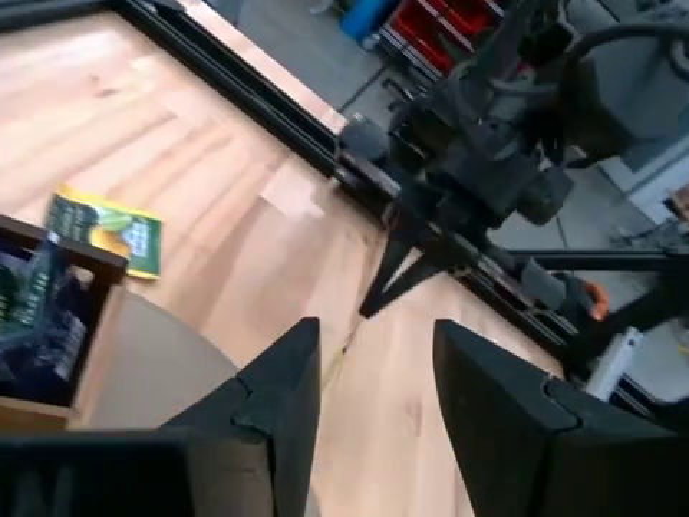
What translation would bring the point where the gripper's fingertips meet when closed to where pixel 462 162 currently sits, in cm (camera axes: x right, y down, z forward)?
(6.8, -8.1, 19.0)

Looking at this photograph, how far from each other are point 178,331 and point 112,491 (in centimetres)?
30.0

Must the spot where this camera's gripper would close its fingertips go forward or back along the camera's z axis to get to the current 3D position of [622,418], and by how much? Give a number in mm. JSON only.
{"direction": "back", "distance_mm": 49}

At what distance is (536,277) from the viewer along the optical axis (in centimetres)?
30.0

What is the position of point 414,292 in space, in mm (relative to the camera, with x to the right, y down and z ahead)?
(80, 39, 536)

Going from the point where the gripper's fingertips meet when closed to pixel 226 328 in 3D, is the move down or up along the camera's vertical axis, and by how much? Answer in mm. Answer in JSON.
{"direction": "down", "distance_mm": 32}

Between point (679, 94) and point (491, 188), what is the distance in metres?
0.108

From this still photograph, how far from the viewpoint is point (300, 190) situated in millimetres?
520

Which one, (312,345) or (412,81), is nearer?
(312,345)

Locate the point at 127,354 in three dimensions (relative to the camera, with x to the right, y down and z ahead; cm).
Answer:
(-13.5, 5.9, 28.5)

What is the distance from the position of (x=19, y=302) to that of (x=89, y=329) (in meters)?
0.057

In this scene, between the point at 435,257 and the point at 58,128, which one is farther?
the point at 58,128

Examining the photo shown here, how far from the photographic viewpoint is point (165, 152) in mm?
421

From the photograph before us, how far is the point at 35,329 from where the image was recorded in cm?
19.5

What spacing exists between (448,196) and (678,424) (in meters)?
0.668

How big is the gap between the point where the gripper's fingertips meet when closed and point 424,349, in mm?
386

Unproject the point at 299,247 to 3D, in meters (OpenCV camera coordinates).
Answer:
(-0.044, -0.011, 0.456)

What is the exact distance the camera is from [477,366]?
7.9 cm

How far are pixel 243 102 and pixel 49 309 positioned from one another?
393mm

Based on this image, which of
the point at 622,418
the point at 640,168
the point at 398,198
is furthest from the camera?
the point at 640,168

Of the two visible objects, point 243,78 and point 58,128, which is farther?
point 243,78

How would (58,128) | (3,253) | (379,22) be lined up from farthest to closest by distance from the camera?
(379,22) → (58,128) → (3,253)

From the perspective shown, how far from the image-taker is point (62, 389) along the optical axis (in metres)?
0.220

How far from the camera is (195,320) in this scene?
331 millimetres

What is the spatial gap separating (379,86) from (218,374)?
346.2cm

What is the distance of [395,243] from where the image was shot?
0.313 m

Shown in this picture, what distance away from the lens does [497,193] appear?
29.4cm
